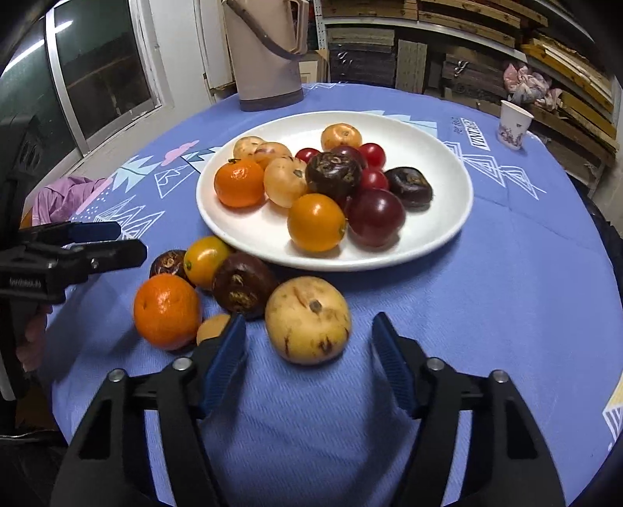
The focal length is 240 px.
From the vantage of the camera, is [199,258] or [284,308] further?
[199,258]

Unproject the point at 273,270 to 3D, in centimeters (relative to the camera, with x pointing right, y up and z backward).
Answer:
(-2.5, -0.9, -17.1)

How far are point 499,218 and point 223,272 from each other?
25.1 centimetres

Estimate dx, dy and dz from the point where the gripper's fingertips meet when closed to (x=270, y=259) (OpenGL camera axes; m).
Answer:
(-0.023, 0.035, -0.005)

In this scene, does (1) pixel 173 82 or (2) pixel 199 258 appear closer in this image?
(2) pixel 199 258

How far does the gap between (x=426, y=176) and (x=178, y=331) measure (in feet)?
0.822

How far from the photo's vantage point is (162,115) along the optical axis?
1030mm

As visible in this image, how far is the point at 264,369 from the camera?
0.126 meters

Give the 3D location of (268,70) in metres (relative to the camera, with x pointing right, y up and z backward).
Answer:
(-0.083, 0.389, -0.383)

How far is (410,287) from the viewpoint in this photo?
0.494 ft

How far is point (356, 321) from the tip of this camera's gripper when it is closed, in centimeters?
3.1

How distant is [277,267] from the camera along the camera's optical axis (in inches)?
6.76

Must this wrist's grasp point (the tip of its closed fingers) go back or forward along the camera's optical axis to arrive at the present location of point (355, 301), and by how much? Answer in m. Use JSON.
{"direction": "forward", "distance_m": 0.020}

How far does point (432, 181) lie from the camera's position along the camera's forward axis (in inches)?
8.12

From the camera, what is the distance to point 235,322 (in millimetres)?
106

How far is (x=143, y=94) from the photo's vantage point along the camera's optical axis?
91.5cm

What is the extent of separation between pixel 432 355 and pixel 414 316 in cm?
2.8

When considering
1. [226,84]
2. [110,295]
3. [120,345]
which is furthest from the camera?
[226,84]

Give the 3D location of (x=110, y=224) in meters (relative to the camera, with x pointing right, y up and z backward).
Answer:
(-0.194, 0.032, -0.174)

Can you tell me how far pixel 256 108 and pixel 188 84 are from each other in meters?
1.135

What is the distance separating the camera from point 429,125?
33.7 centimetres

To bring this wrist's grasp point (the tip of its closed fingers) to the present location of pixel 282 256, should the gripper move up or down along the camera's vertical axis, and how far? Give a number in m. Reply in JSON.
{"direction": "up", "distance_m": 0.037}

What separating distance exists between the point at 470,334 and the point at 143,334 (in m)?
0.203

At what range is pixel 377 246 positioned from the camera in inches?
6.20

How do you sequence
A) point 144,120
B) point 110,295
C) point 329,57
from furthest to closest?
point 329,57 → point 144,120 → point 110,295

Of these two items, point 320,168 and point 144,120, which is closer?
point 320,168

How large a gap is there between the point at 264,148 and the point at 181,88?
1439 millimetres
